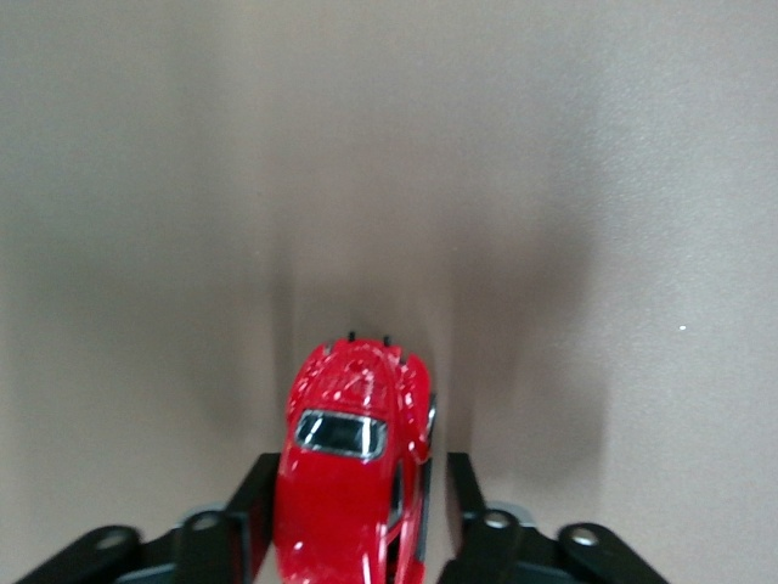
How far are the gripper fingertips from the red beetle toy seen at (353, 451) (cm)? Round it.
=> 4 centimetres.
